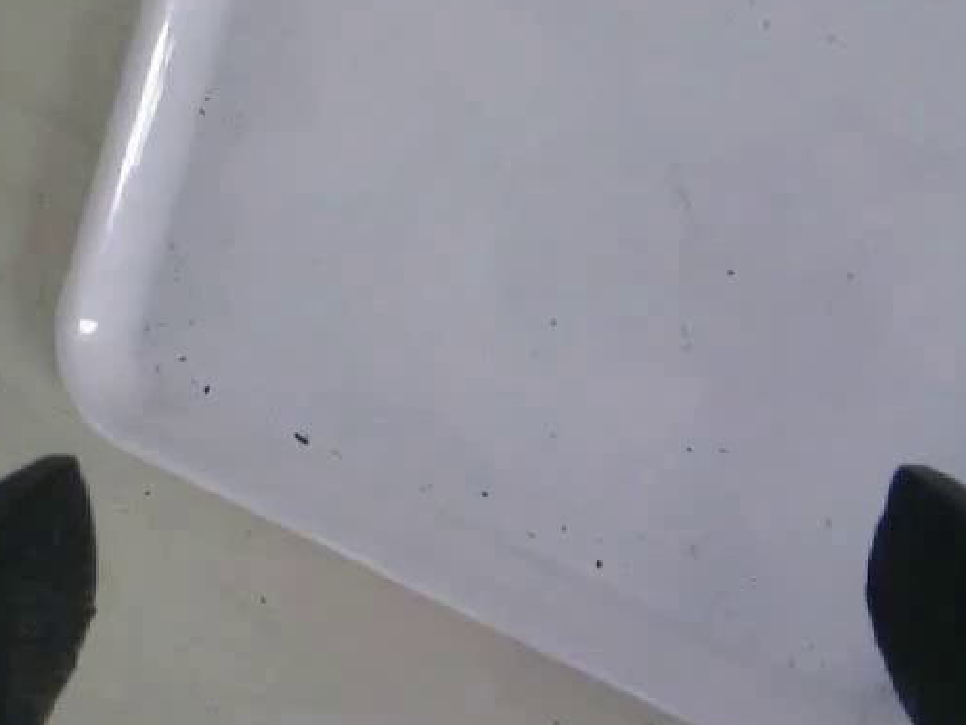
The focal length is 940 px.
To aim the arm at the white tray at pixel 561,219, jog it 0.019m right and 0.004m up.
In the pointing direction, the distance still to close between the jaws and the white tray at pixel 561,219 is 0.122m.
